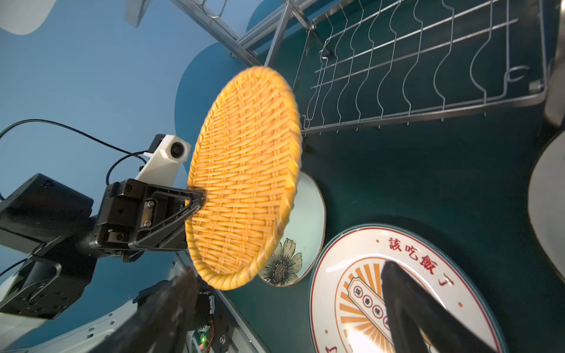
Point (x=153, y=261) sits deeper in the scene than point (x=80, y=238), by 44.2 centimeters.
Weighing point (x=64, y=199) against point (x=209, y=48) for camera distance, the nearer is point (x=64, y=199).
Going straight from point (x=80, y=238) to point (x=153, y=261) covers 53.6 centimeters.
As the crow flies, point (x=250, y=134) to point (x=459, y=243) is 24.7 centimeters.
The vector from point (x=504, y=220) to point (x=209, y=48) has a length of 84.4 centimeters.
The estimated depth of point (x=250, y=134) from the camera is 18.9 centimeters.
